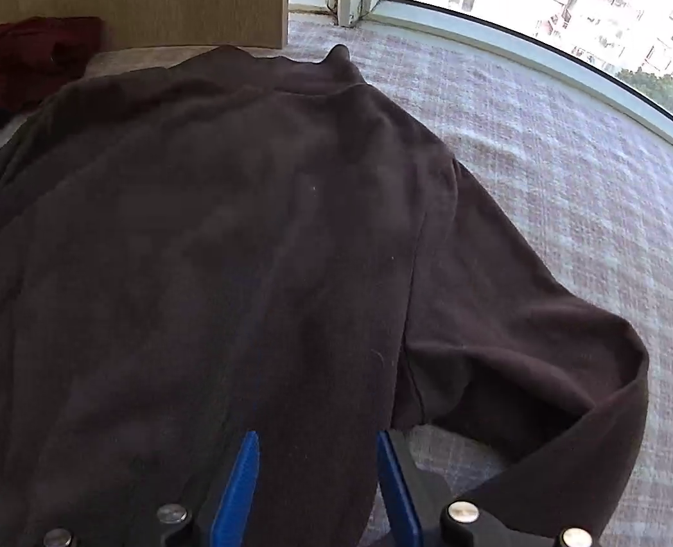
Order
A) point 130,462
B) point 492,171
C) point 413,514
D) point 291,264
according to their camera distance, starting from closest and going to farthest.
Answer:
point 413,514 < point 130,462 < point 291,264 < point 492,171

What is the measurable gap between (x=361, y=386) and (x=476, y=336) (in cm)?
8.0

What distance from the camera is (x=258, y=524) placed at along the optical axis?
0.167 metres

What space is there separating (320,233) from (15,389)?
22.9 cm

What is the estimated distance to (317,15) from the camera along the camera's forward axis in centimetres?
44.0

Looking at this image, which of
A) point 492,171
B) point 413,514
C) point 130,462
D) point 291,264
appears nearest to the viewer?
point 413,514

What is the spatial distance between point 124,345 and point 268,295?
92 mm

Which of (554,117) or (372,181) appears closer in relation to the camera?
(372,181)

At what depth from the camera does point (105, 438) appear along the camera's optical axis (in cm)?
17.9

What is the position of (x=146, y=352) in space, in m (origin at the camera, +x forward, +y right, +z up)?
(0.207, -0.110, -0.043)

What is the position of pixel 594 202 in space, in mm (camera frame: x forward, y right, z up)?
(339, 263, 83)

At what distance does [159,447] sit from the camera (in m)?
0.181

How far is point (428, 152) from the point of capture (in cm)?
30.5

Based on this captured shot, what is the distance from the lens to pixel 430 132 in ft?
1.044

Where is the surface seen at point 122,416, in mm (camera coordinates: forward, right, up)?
(187, -119, -77)

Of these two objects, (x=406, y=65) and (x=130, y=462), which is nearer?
(x=130, y=462)

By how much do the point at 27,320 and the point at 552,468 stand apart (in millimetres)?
338

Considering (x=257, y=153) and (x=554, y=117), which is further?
(x=554, y=117)

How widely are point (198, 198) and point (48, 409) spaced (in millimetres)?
174

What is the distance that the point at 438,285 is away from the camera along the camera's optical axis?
9.67 inches

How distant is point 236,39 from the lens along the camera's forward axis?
38.2 centimetres

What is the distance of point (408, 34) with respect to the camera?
44.0 centimetres

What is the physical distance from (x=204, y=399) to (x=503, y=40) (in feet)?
1.875
